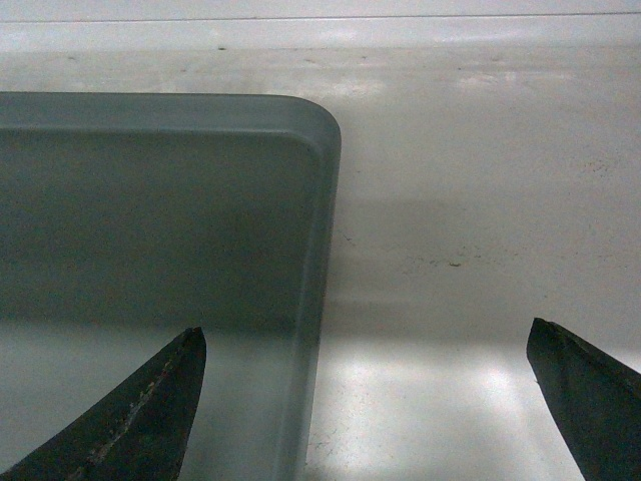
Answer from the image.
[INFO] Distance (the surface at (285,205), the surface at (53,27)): 23cm
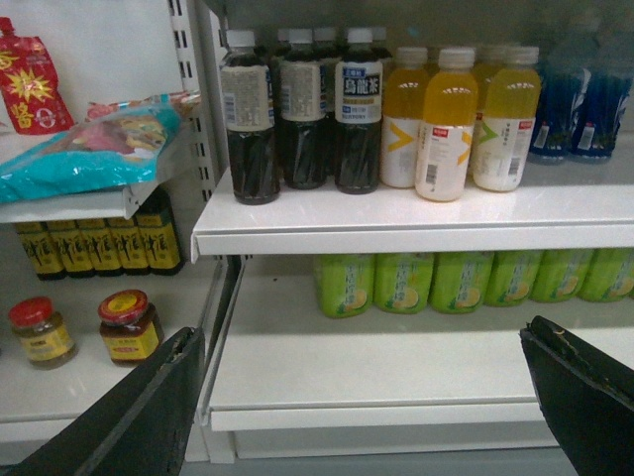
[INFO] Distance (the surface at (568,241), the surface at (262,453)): 59cm
